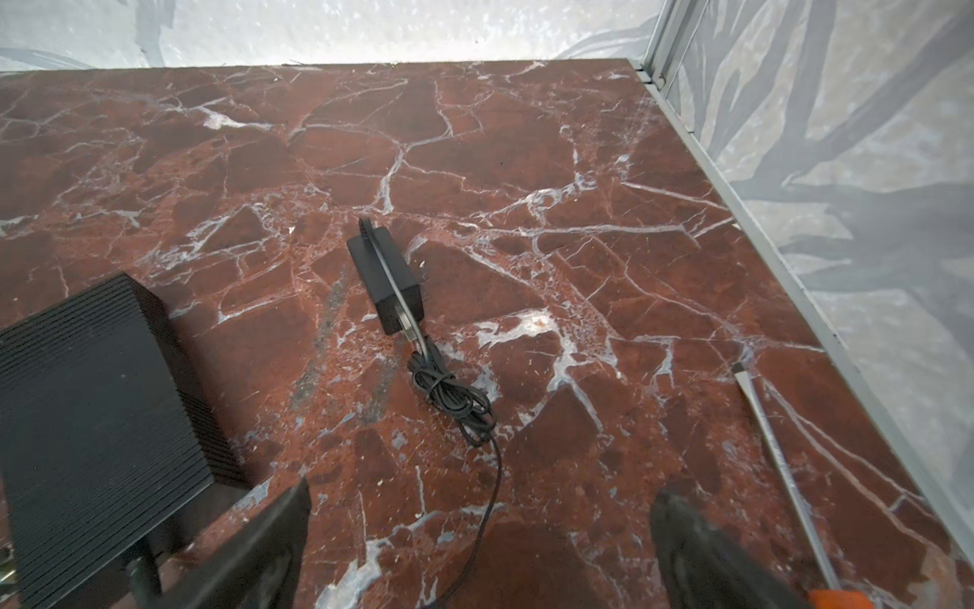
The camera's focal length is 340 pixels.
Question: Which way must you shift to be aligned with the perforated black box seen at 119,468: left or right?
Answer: Left!

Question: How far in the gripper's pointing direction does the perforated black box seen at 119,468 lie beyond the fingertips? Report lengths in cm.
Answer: 4.0 centimeters ahead.

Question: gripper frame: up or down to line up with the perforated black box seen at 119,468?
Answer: It's down.

